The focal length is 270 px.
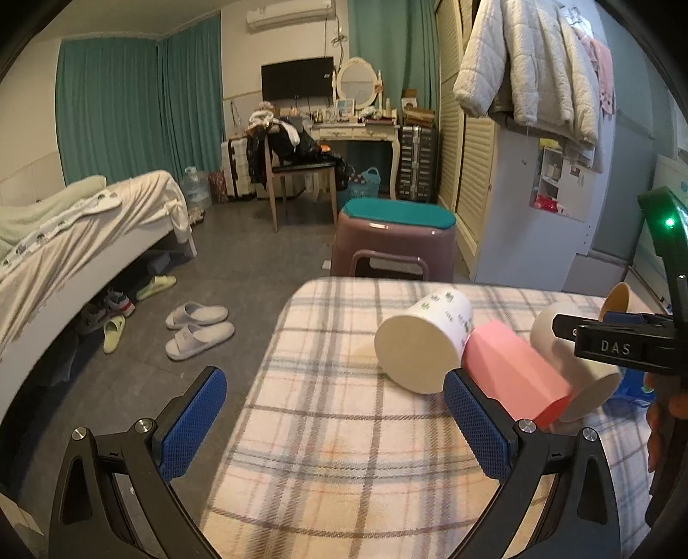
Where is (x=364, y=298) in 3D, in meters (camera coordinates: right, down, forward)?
(0.035, 0.005, 0.306)

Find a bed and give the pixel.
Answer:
[64, 241]

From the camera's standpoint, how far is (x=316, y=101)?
2075 millimetres

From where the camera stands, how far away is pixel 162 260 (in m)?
1.43

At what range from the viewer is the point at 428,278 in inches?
25.03

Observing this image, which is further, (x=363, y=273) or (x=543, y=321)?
(x=363, y=273)

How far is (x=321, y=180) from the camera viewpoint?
2.39 metres

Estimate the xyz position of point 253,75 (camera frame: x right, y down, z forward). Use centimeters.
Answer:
(-84.0, -229.8, 196.6)

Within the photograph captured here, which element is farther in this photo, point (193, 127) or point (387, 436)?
point (193, 127)

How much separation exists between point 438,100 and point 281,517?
9.083 ft

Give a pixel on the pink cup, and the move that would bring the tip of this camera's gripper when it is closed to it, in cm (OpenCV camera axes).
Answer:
(512, 379), offset (12.2, 2.3, 1.4)

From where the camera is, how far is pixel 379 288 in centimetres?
32.0

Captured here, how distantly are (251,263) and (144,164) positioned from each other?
98.12 inches

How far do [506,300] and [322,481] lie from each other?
296 mm

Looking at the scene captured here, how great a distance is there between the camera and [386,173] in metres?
2.18

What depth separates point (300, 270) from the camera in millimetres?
1362

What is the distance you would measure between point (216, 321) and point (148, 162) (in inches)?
112.47

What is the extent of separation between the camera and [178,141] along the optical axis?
8.454 feet

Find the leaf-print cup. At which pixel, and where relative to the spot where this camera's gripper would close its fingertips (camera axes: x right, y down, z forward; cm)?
[422,340], offset (6.3, -0.2, 4.8)

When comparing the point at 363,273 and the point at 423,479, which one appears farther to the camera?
the point at 363,273
